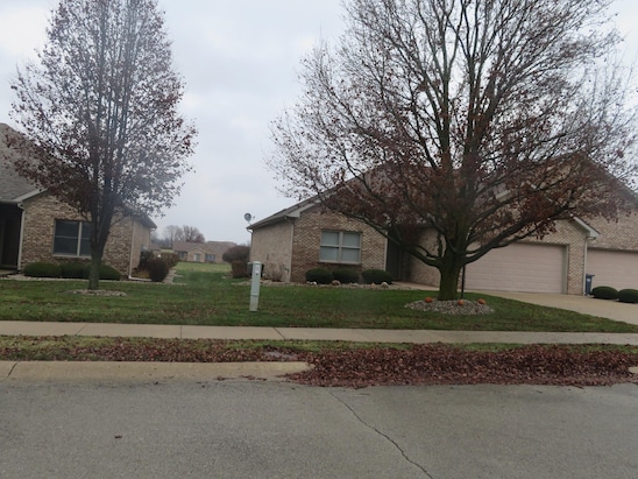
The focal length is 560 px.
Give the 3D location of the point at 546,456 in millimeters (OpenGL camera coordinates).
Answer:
(1927, -1834, -4791)

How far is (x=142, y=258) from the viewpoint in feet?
91.7

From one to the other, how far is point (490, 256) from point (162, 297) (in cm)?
1431

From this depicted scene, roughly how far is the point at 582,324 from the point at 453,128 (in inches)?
220

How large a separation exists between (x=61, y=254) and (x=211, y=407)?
18.2 m

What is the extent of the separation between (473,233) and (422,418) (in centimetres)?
1025

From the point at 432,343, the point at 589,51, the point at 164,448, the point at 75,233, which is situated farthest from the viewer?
the point at 75,233

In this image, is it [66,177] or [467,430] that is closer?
[467,430]

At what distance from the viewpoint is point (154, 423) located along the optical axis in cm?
512

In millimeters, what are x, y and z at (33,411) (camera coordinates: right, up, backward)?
(-2677, -1614, -5264)

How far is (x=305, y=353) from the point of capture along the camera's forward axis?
8367mm

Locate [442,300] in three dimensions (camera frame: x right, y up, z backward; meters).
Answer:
(3.37, -1.65, -15.33)

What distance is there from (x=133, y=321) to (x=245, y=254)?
104 feet

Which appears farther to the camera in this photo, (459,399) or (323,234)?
(323,234)

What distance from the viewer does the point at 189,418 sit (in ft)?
17.4

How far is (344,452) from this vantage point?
4639 millimetres

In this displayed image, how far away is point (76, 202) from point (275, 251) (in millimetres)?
13123

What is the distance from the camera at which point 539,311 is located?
608 inches

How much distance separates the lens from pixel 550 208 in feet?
41.6

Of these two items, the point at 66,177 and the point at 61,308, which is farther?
the point at 66,177

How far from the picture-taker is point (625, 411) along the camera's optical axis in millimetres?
6407

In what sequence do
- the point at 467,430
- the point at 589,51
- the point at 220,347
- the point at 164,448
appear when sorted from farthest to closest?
the point at 589,51 → the point at 220,347 → the point at 467,430 → the point at 164,448

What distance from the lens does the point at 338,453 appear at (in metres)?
4.61
